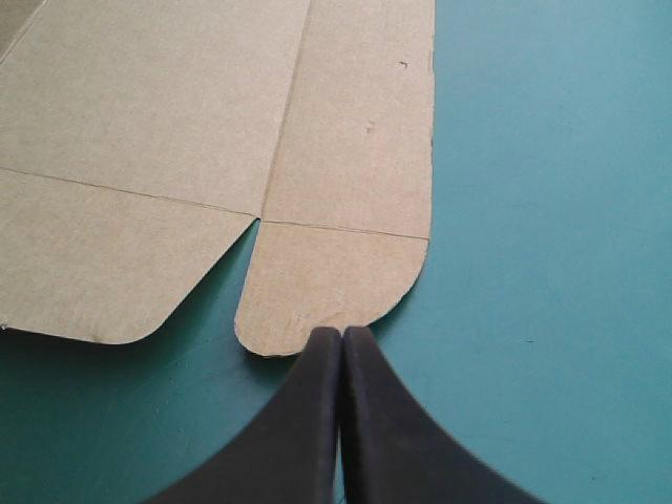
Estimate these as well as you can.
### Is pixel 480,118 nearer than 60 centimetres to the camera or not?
Yes

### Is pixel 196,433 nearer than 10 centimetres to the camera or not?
No

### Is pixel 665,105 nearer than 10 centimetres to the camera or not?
No

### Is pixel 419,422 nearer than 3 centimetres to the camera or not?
No

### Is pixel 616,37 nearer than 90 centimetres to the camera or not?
Yes

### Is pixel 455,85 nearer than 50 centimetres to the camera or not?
Yes

